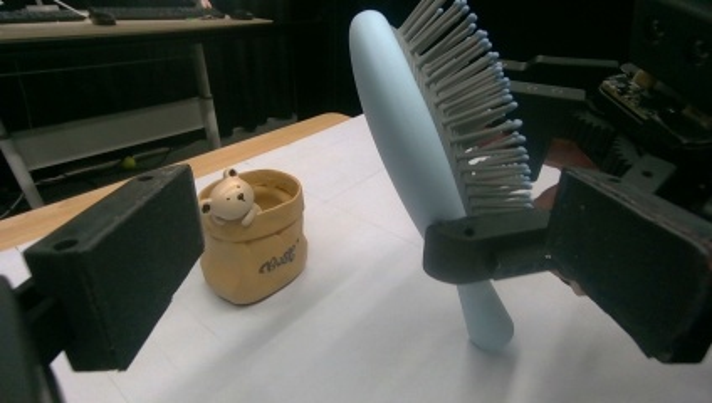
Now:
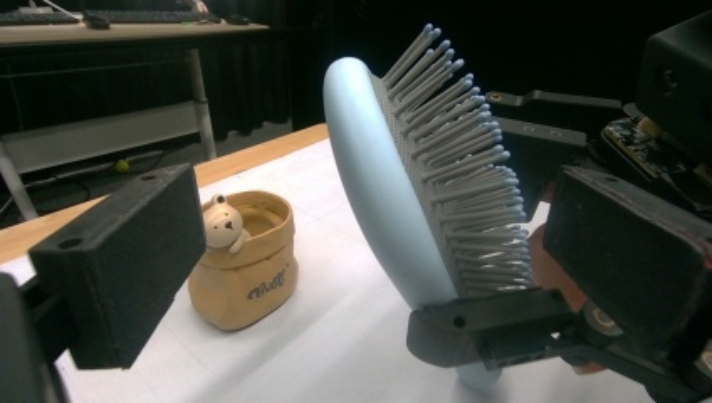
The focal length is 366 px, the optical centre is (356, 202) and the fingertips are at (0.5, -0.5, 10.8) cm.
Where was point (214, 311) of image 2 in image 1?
[226, 285]
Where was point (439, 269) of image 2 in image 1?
[453, 195]
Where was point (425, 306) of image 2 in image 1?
[439, 221]
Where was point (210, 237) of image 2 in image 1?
[223, 208]
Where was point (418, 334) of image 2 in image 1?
[433, 250]
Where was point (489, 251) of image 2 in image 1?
[496, 184]
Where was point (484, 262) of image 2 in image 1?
[491, 192]
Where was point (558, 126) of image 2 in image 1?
[559, 85]
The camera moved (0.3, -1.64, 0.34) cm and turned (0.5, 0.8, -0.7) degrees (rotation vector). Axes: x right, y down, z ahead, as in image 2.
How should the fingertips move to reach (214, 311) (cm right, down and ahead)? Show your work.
Match in image 1: (226, 285)
Lens distortion: small
Without the rotation = (226, 285) rotated by (-0.5, -0.8, 0.7) degrees = (219, 287)
Disparity in y = 287 - 311 = -24 px
Pixels from centre = 287 - 202 = 85 px
Depth = (focal length * move down - pixels from centre * move ahead) / disparity = (366 * (-1.64) - 85 * 0.34) / (-24) = (-600.24 - 28.9) / (-24) = -629.14 / (-24) = 26.2 cm
Right of the camera ~ -10.3 cm
Down from the camera ~ 7.9 cm
From the fingertips = (right, down, depth) - fingertips = (-10.3, 7.9, 26.2) - (0.5, -0.5, 10.8) = (-10.8, 8.4, 15.4) cm
Between the fingers? no
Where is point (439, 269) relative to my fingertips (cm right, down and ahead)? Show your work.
Match in image 1: (453, 195)
Lens distortion: small
Without the rotation = (453, 195) rotated by (-0.5, -0.8, 0.7) degrees = (448, 199)
Disparity in y = 199 - 269 = -70 px
Pixels from centre = 199 - 202 = -3 px
Depth = (focal length * move down - pixels from centre * move ahead) / disparity = (366 * (-1.64) - (-3) * 0.34) / (-70) = (-600.24 - (-1.02)) / (-70) = -599.22 / (-70) = 8.6 cm
Right of the camera = (x - centre x) * depth / focal length = (439 - 356) * 8.6 / 366 = 2.0 cm
Down from the camera = (y - centre y) * depth / focal length = (269 - 202) * 8.6 / 366 = 1.6 cm
From the fingertips = (right, down, depth) - fingertips = (2.0, 1.6, 8.6) - (0.5, -0.5, 10.8) = (1.5, 2.1, -2.2) cm
Between the fingers? maybe
